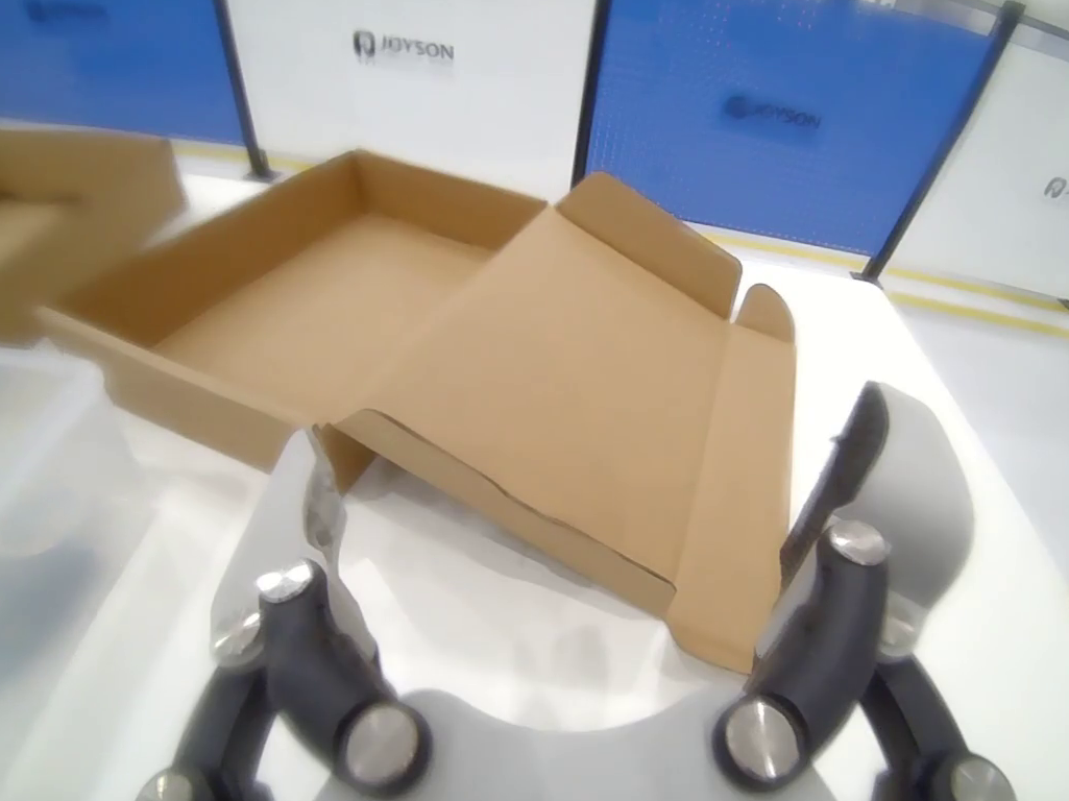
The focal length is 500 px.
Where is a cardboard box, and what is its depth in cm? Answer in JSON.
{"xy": [572, 380], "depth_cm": 33.1}
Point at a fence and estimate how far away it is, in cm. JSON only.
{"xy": [526, 40], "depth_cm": 188.9}
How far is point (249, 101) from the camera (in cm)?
210.0
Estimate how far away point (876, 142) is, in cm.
207.1
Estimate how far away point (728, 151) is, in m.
2.132
